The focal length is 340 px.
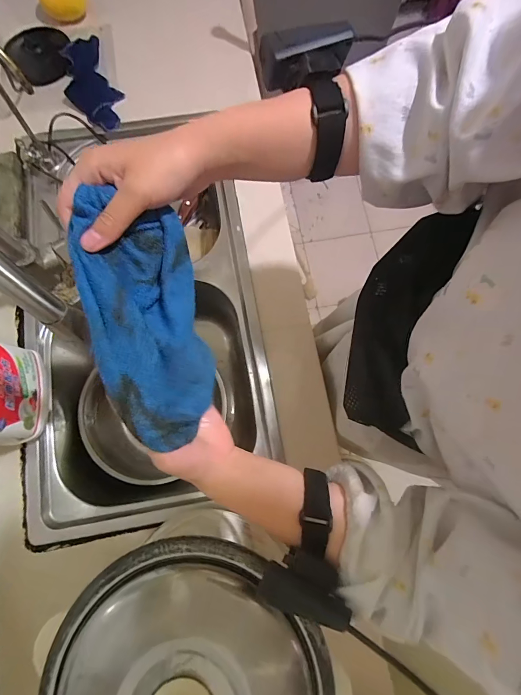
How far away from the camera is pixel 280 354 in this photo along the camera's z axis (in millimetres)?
591

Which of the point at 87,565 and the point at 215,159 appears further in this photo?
the point at 87,565

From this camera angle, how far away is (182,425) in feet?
0.924

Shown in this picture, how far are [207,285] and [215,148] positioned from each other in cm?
36.9

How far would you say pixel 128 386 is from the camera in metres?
0.253

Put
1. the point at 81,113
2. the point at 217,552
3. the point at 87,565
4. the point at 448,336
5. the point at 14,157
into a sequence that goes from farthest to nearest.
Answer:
the point at 81,113, the point at 14,157, the point at 87,565, the point at 217,552, the point at 448,336

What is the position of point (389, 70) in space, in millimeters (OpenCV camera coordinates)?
(96, -206, 267)

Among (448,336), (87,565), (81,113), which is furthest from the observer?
(81,113)

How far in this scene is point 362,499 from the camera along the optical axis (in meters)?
0.286

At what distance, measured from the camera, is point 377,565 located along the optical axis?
0.254 m

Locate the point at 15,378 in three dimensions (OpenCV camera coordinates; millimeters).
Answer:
(-337, 43, 462)

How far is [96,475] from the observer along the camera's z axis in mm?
572

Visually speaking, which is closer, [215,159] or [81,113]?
[215,159]

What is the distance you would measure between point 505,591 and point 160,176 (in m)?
0.343

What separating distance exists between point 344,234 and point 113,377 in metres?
1.335

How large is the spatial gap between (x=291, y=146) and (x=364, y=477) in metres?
0.291

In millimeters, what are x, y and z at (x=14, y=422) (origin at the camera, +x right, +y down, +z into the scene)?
(-332, 101, 451)

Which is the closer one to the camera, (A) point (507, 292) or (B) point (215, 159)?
(A) point (507, 292)

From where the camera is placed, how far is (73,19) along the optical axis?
0.722 meters

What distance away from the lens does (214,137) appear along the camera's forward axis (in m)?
0.267

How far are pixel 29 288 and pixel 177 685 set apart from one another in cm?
34.8

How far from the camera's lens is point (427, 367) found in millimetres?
282

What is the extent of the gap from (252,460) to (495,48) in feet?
1.163
